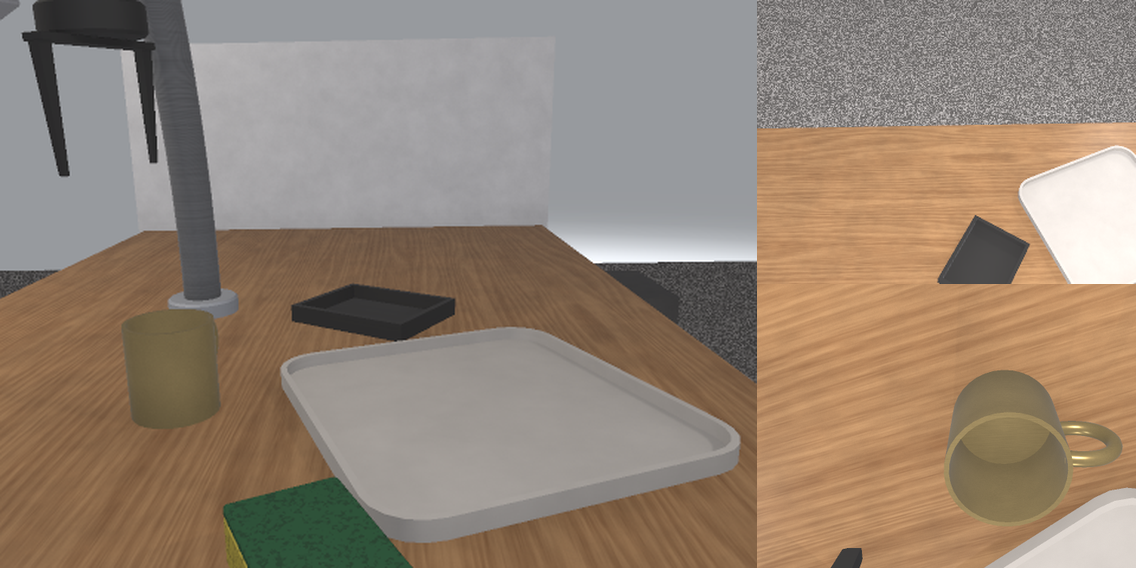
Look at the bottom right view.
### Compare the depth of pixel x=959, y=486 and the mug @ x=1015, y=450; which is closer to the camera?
Pixel x=959, y=486 is the nearer one.

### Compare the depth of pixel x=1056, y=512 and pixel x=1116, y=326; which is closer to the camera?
Pixel x=1116, y=326 is the nearer one.

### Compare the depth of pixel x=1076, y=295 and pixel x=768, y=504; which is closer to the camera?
Pixel x=1076, y=295 is the nearer one.

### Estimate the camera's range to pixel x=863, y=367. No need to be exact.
Depth: 14 inches.

